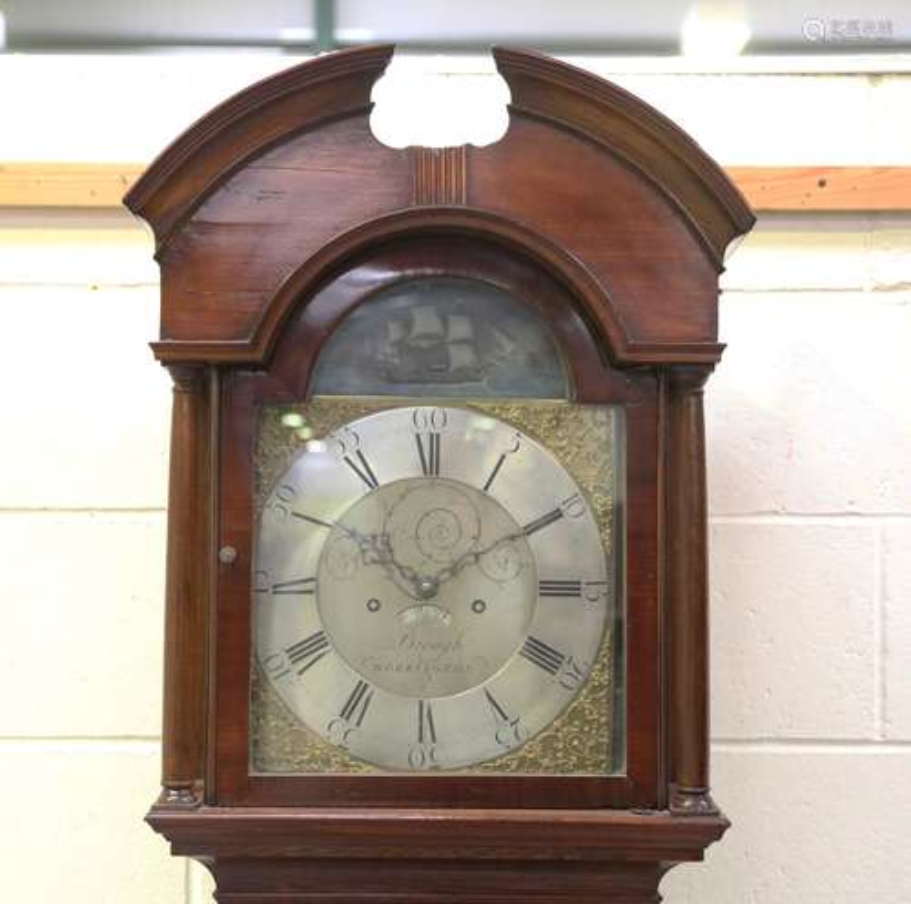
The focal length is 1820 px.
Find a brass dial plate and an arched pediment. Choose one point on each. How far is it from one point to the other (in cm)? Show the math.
Brass dial plate: pixel (449, 591), depth ~ 154.7 cm
Arched pediment: pixel (356, 183), depth ~ 152.9 cm
Gap across the image ~ 35.4 cm
Depth gap = 154.7 - 152.9 = 1.8 cm
Straight-line distance = sqrt(gap across the image**2 + depth gap**2) = sqrt(35.4**2 + 1.8**2) = 35.4 cm
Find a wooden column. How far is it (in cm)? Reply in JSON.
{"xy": [689, 596], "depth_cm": 152.7}
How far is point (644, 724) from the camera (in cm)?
152.6
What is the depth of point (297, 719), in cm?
153.3
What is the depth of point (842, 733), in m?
1.78
